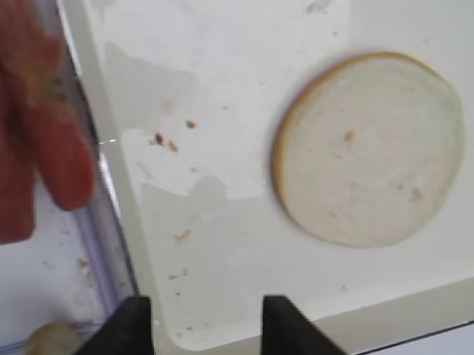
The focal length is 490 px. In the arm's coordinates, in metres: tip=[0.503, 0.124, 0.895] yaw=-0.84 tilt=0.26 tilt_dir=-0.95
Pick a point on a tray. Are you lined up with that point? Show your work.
Tray: at (213, 241)
Going straight down, the gripper lands at: (140, 183)
Gap right in the image ≈ 0.035 m
Gap up in the image ≈ -0.034 m
Image right, in the arm's axes = (cos(yaw), sin(yaw)) = (cos(-0.84), sin(-0.84)) = (0.667, -0.745)
Image up, in the arm's axes = (-sin(yaw), cos(yaw)) = (0.745, 0.667)
Move = gap right × image right + gap up × image up = 0.035 × (0.667, -0.745) + (-0.034) × (0.745, 0.667) = (-0.002, -0.049) m
Goal = tip + move = (0.503, 0.124) + (-0.002, -0.049) = (0.501, 0.075) m
Distance to move = √((-0.002)² + (-0.049)²) = 0.049 m
Lined up (within 0.02 m)? 0.049 ≥ 0.02, so no
